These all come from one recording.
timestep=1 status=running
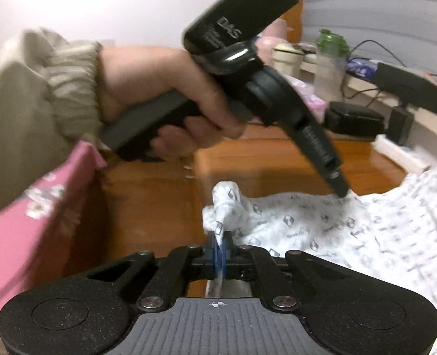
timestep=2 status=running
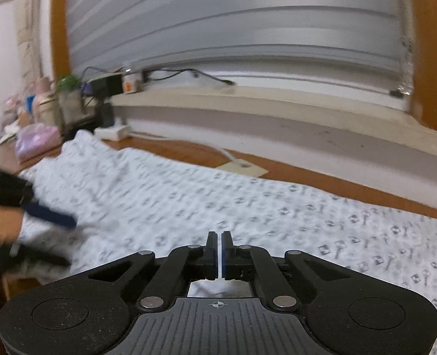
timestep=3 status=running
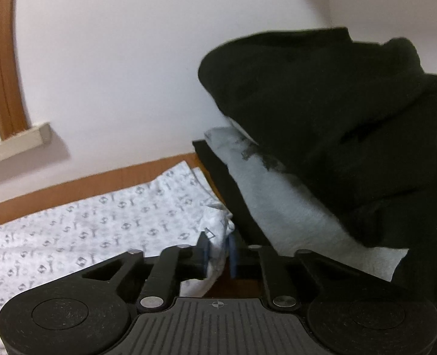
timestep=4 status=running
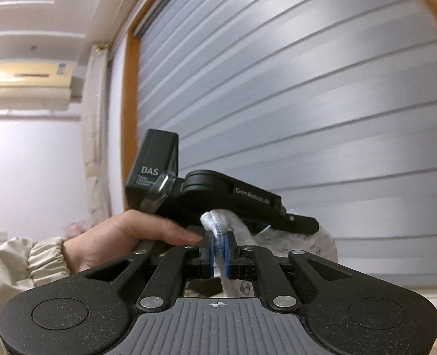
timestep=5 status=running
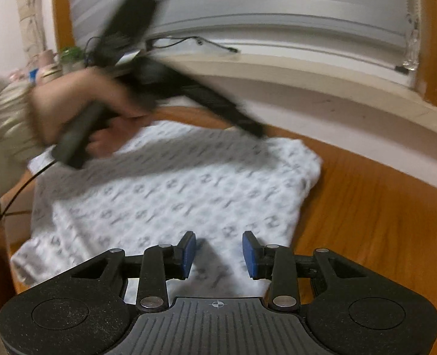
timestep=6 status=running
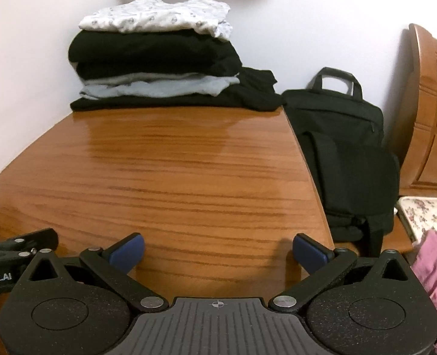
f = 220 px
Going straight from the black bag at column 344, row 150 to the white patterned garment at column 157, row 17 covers 50.6 cm.
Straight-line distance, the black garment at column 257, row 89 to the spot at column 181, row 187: 26.9 cm.
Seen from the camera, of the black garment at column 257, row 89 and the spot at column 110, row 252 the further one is the black garment at column 257, row 89.
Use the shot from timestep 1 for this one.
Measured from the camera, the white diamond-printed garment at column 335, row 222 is 18.4 cm away.
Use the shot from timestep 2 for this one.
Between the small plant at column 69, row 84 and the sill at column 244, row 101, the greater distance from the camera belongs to the small plant.
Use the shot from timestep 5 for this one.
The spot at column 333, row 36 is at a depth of 28.5 cm.
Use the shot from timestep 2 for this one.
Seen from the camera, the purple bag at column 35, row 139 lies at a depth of 50.1 cm.
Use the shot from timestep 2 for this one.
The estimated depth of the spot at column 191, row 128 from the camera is 47.4 cm.
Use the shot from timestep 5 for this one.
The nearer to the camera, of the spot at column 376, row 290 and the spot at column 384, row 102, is the spot at column 376, row 290.
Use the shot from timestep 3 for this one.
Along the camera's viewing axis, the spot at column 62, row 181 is 32.6 cm out.
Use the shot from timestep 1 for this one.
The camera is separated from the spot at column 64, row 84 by 13.5 cm.
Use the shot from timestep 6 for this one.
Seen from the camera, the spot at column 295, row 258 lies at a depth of 13.6 cm.
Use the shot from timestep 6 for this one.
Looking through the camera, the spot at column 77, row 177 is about 22.1 cm away.
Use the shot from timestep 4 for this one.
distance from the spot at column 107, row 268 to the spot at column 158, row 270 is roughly 2.2 cm
